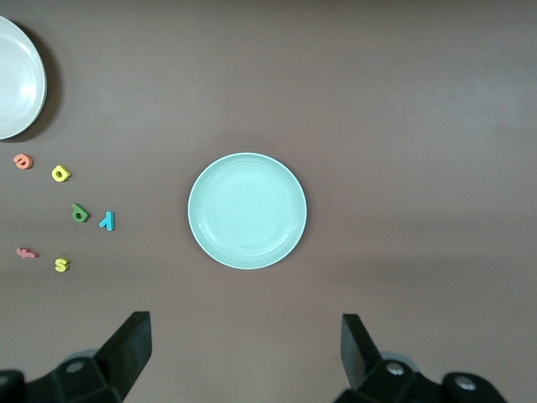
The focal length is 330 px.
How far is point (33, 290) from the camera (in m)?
0.60
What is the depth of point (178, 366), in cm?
62.1
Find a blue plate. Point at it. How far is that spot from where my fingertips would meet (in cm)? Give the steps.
Where the fingertips would meet: at (249, 321), depth ≈ 16.4 cm
Blue plate: at (247, 201), depth ≈ 55.8 cm
Ahead = object depth - fingertip depth = 55.8 - 16.4 = 39.4 cm
Right of the fingertips ≈ -3.0 cm
Down from the fingertips ≈ -6.1 cm
Straight-line distance = √(ahead² + right² + down²) = √(39.4² + (-3.0)² + (-6.1)²) = 40.0 cm
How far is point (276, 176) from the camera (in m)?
0.55
